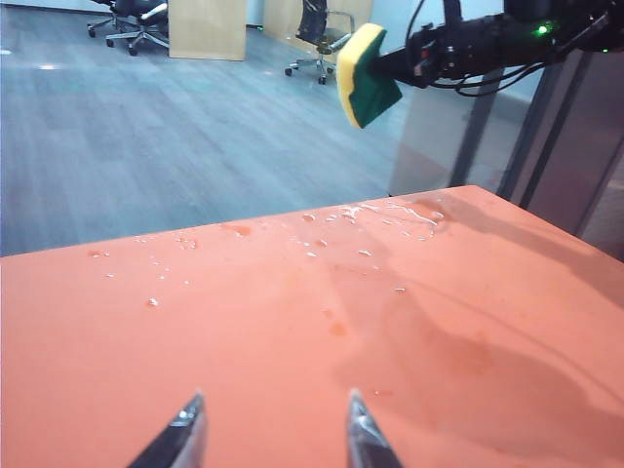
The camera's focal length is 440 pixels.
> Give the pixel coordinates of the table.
(293, 323)
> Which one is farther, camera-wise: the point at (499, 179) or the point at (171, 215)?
point at (171, 215)
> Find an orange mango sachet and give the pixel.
Orange mango sachet not visible
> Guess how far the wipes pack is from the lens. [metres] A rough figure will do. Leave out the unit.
Not in frame
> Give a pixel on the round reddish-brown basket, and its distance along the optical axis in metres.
Round reddish-brown basket not found
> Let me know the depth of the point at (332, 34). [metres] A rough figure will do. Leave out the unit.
4.3
